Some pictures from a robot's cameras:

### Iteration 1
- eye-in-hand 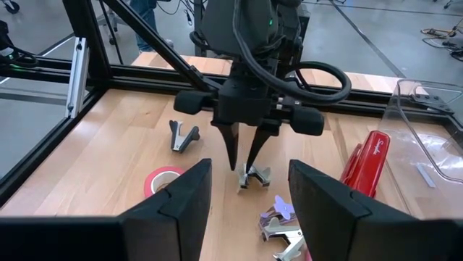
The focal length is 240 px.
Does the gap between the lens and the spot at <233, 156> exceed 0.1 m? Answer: yep

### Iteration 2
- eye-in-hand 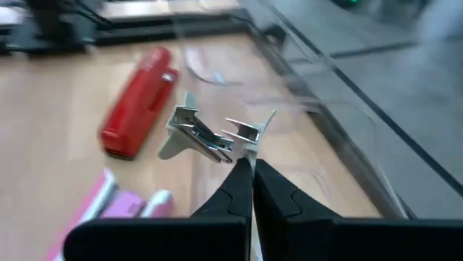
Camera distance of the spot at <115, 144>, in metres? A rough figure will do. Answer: 0.26 m

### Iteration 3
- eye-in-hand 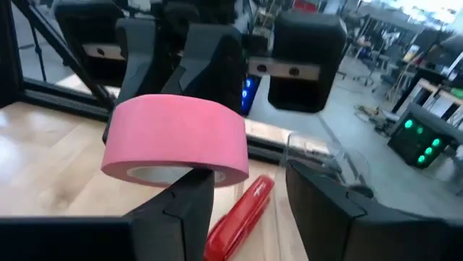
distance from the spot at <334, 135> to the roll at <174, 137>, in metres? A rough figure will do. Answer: 3.02 m
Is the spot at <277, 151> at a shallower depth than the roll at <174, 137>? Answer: nope
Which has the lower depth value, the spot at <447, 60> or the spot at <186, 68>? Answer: the spot at <186, 68>
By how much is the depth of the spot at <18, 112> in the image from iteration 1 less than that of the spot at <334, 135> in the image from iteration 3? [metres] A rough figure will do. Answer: 2.39 m

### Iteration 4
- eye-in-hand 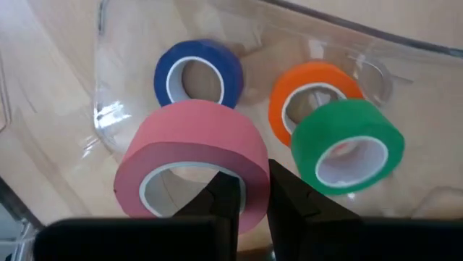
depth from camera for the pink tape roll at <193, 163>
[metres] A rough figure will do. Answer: 0.08 m
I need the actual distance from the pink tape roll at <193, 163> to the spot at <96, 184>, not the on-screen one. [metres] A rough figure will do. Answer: 0.23 m
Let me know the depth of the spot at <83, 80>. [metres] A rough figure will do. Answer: 0.21 m
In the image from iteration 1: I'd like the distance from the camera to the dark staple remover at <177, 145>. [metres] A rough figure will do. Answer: 0.38 m

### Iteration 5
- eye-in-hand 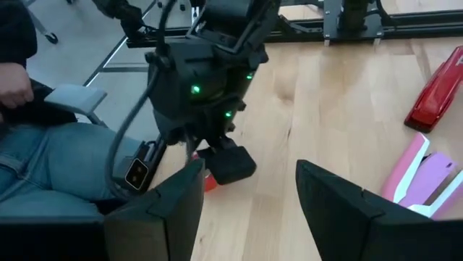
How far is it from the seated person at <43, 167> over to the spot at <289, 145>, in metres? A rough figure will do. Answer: 0.48 m
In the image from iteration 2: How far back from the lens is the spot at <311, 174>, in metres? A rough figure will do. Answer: 0.29 m
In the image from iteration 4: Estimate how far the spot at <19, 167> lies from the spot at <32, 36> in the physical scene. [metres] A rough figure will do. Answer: 0.16 m
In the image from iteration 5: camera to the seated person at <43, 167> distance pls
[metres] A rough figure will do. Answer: 0.47 m
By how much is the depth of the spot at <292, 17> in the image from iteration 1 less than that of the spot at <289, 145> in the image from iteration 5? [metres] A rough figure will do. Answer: 0.16 m
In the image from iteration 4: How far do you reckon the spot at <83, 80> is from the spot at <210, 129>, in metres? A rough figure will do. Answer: 0.18 m
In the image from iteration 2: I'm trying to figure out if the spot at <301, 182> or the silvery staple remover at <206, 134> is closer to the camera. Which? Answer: the silvery staple remover at <206, 134>
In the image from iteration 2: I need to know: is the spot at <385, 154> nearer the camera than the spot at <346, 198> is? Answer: nope
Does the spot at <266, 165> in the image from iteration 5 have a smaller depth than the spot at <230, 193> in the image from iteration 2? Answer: nope
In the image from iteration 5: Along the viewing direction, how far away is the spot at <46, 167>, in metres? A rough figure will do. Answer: 0.47 m
